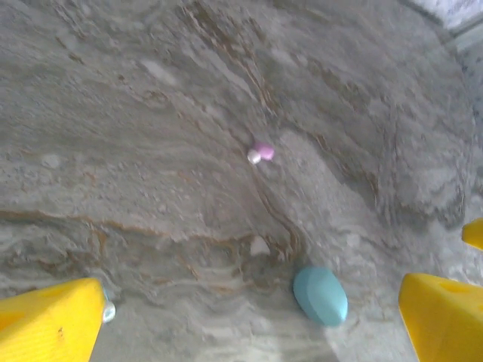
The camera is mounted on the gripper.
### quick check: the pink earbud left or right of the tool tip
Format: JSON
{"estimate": "right"}

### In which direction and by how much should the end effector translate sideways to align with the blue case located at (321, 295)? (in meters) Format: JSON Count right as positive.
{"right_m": 0.07}

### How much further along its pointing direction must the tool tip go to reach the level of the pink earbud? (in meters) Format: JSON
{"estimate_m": 0.20}

